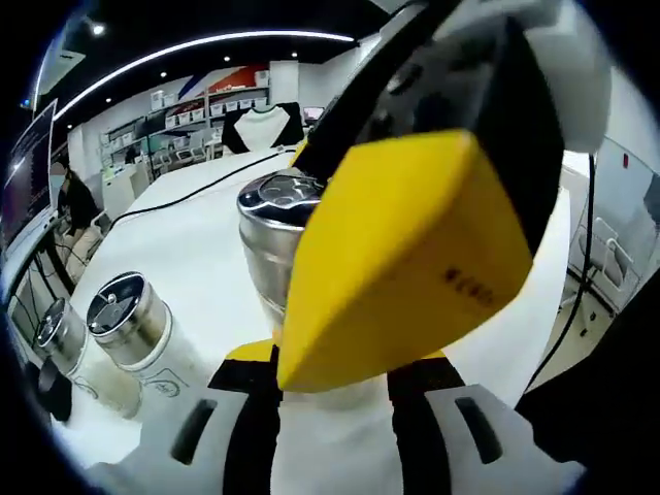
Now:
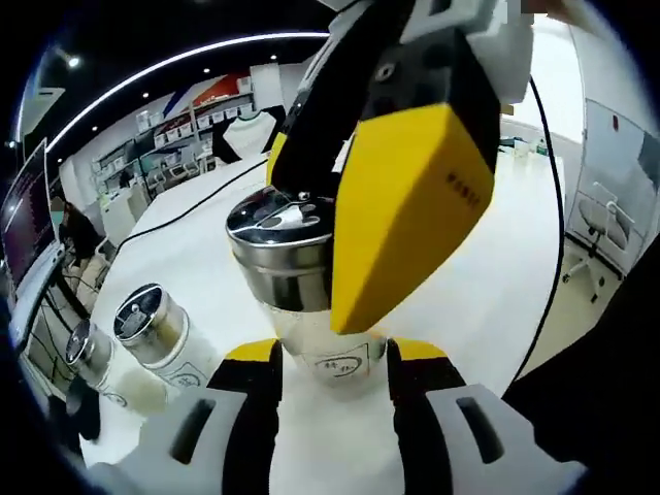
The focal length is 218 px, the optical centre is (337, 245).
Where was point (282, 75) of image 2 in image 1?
[300, 74]
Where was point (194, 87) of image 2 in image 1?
[212, 73]
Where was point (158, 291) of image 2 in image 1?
[140, 281]
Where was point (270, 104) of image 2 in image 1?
[285, 100]
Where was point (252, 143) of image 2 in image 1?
[262, 137]
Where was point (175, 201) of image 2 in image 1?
[177, 184]
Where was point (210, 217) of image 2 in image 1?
[211, 204]
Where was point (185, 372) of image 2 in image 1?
[163, 379]
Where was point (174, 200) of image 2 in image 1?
[176, 183]
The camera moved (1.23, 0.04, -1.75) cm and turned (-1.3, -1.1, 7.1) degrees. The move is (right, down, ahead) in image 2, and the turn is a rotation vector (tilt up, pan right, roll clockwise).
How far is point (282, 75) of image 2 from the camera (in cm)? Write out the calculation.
Same point in image 1: (300, 74)
Lens distortion: too large to triangulate
Depth by eye ≈ 386.2 cm
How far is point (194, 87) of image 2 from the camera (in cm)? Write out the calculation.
Same point in image 1: (212, 73)
Lens distortion: too large to triangulate
Depth by eye ≈ 304.2 cm
